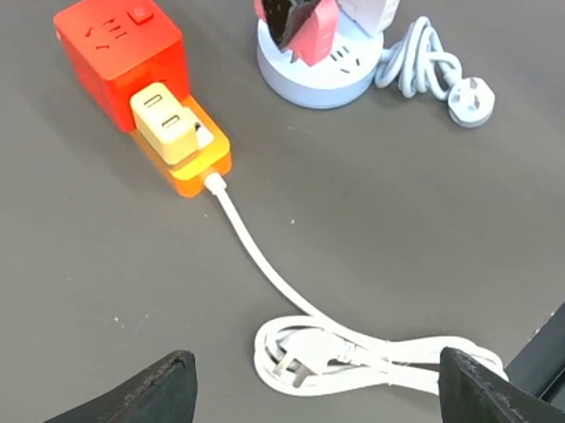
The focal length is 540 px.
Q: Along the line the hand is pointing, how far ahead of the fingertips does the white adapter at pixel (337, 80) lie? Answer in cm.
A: 31.1 centimetres
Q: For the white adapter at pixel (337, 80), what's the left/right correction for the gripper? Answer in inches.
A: Right: 0.6 inches
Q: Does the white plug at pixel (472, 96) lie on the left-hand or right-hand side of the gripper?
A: Right
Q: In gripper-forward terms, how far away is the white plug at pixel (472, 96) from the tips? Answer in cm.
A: 31.8 centimetres
